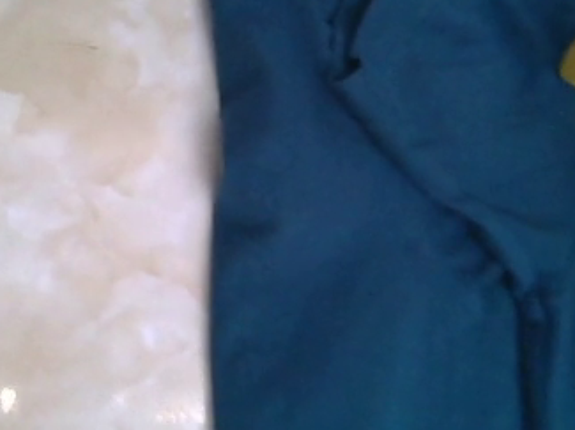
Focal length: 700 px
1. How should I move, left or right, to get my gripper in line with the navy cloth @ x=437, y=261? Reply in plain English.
Going by the photo, right.
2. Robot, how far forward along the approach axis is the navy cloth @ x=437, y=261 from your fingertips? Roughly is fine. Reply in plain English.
The navy cloth @ x=437, y=261 is 15cm ahead.
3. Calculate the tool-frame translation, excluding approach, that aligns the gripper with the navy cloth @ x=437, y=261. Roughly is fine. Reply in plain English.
Go 7cm right and 8cm down.
